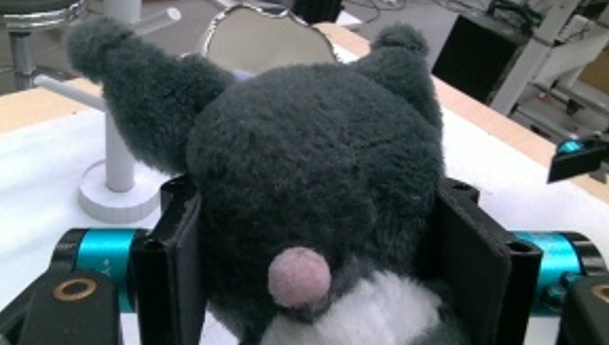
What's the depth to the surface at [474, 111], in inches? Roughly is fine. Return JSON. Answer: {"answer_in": 26}
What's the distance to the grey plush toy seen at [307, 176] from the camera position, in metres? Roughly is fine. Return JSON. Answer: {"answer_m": 0.08}
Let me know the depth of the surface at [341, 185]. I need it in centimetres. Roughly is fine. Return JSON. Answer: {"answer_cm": 8}
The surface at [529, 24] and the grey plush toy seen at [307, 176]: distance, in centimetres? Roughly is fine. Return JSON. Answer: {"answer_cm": 362}
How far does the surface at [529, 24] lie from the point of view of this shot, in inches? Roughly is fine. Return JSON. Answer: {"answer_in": 127}
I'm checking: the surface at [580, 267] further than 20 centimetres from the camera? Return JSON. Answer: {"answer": false}
